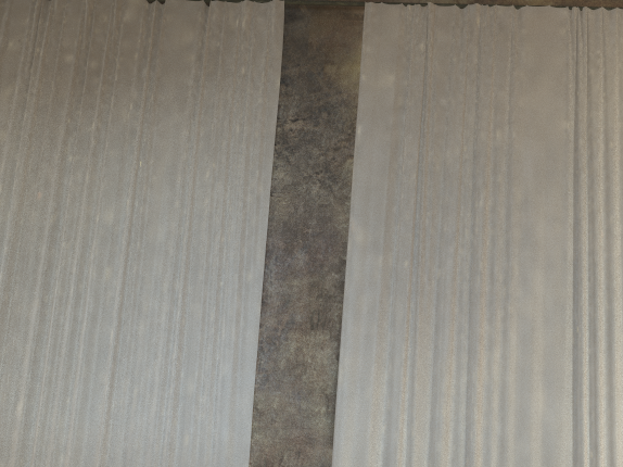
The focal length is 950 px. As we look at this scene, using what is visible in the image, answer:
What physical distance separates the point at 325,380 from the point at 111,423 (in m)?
2.39

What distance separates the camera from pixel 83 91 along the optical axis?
12.0 m

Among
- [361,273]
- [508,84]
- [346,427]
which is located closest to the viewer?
[346,427]

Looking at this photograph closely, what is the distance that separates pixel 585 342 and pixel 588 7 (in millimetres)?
4294

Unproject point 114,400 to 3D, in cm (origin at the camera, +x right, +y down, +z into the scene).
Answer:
(-217, 182, 1039)

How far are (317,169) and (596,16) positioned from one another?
12.6 ft

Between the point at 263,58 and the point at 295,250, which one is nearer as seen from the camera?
the point at 295,250

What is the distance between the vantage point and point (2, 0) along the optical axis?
12.6m

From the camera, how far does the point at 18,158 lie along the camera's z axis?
11.6m

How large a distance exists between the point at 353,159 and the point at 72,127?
338cm

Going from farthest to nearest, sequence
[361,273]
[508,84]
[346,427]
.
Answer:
[508,84]
[361,273]
[346,427]

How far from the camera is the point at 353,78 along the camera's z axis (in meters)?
12.0

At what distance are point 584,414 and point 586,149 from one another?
3184mm

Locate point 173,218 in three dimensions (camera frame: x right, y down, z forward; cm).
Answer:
(-159, -15, 1120)

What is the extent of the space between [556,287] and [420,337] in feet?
5.29

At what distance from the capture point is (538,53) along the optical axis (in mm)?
11768

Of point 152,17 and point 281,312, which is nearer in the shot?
point 281,312

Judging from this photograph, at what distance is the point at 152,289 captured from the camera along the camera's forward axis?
10857 millimetres

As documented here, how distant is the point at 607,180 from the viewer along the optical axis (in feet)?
36.3

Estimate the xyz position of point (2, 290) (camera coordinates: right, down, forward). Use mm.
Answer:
(-3488, 652, 10898)

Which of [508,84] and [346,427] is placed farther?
[508,84]

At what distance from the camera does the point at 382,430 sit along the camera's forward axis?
10097mm

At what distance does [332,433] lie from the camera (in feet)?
33.5
